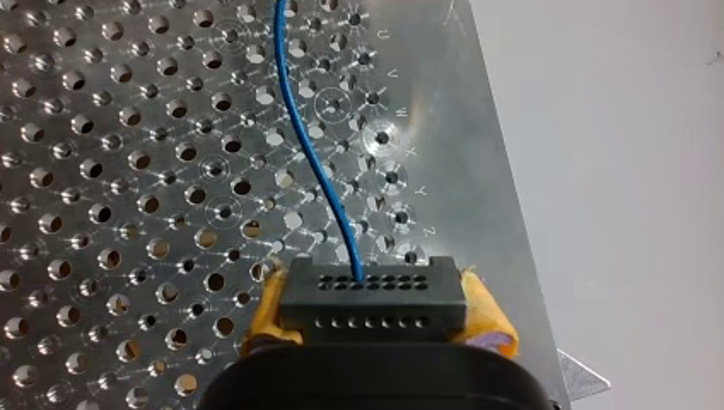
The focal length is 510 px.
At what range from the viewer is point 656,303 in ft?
0.926

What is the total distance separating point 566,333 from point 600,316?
0.022 meters

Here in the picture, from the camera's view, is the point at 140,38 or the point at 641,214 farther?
the point at 641,214

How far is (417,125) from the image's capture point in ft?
0.832

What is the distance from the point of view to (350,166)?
9.64 inches

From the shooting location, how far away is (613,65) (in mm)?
290

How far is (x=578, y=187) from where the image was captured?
277mm

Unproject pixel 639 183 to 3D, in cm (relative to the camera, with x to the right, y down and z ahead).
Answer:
(15.2, -2.0, 28.6)

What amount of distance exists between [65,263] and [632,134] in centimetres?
29.2

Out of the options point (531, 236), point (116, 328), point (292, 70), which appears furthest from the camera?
point (531, 236)

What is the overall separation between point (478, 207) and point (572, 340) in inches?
3.50

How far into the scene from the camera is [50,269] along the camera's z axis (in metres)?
0.217

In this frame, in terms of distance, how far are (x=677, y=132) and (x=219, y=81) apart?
0.828 ft

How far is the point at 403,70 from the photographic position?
0.255 m

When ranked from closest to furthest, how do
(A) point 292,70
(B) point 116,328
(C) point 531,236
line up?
1. (B) point 116,328
2. (A) point 292,70
3. (C) point 531,236

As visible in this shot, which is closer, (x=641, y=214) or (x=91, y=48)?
(x=91, y=48)

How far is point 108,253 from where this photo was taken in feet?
0.729

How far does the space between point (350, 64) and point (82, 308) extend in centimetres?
16.3

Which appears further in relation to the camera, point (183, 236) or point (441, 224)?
point (441, 224)

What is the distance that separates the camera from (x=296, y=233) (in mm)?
237

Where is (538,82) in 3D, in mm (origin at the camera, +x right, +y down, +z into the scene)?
(94, -74, 278)

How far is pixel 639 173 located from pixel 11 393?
1.055ft

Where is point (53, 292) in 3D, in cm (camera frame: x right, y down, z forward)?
(-13.0, 3.1, 21.6)
